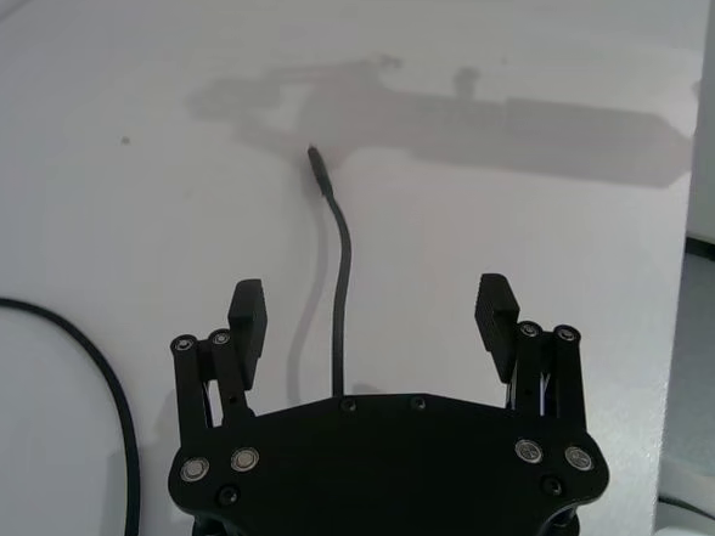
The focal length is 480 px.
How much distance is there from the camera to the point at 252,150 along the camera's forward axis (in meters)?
0.331

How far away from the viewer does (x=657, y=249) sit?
0.999 feet

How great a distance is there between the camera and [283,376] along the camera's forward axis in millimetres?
235

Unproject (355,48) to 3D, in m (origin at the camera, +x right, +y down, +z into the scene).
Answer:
(-0.002, -0.198, 0.428)

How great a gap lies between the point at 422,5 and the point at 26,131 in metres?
0.367

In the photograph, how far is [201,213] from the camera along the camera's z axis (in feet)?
0.953

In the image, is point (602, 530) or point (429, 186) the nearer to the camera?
point (602, 530)

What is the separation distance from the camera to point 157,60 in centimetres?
38.5

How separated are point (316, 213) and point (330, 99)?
0.124m

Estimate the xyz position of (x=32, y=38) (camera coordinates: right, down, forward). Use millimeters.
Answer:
(-260, -184, 377)

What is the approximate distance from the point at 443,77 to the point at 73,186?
29.0 cm

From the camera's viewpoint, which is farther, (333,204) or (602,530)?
(333,204)

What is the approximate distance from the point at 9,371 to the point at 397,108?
29.9 cm

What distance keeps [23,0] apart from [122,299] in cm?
34.1

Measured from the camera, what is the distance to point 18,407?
215mm

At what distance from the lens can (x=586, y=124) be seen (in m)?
0.364

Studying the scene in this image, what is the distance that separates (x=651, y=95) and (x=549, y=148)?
0.441ft

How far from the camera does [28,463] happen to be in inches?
8.01

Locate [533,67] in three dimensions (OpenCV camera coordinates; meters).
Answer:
(0.153, -0.175, 0.414)

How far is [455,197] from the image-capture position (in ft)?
1.030
